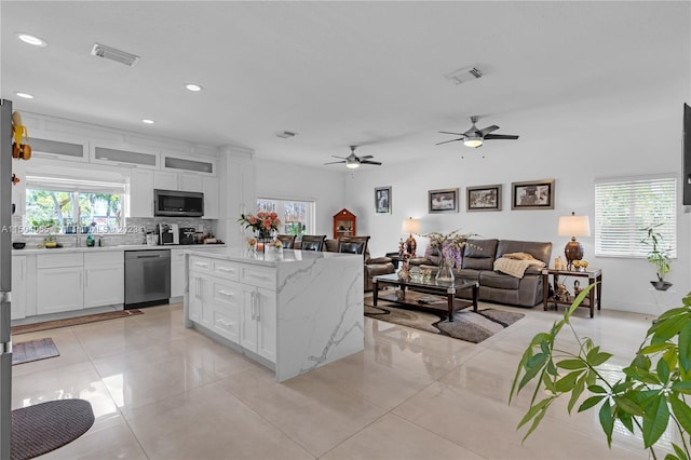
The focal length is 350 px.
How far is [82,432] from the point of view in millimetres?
2086

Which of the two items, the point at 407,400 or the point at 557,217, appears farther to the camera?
the point at 557,217

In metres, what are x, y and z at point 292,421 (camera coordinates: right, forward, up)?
(-0.33, 2.18, -1.19)

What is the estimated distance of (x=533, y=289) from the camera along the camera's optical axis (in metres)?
5.12

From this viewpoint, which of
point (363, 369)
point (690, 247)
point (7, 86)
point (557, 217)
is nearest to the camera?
point (363, 369)

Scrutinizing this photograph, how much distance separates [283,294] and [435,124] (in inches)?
136

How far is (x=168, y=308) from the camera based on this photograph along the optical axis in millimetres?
5211

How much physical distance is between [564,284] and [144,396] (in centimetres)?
574

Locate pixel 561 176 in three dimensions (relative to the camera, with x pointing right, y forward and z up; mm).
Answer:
(3483, 5676, 860)

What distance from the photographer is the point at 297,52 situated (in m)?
2.91

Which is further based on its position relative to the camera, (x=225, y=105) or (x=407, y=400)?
(x=225, y=105)

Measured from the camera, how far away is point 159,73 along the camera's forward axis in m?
3.27

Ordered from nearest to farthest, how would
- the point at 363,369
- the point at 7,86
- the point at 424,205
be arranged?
the point at 363,369 < the point at 7,86 < the point at 424,205

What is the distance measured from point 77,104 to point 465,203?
6.21m

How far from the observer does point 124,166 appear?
524 centimetres

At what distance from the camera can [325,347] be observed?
3051mm

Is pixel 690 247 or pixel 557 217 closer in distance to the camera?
pixel 690 247

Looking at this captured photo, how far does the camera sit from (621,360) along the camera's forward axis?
3162 mm

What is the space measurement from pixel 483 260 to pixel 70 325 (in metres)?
6.04

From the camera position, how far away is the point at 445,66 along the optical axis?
124 inches

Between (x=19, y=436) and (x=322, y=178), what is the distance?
23.5 feet

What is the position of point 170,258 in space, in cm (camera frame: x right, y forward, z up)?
(-270, 543, -44)

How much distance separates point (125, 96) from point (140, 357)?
273 centimetres
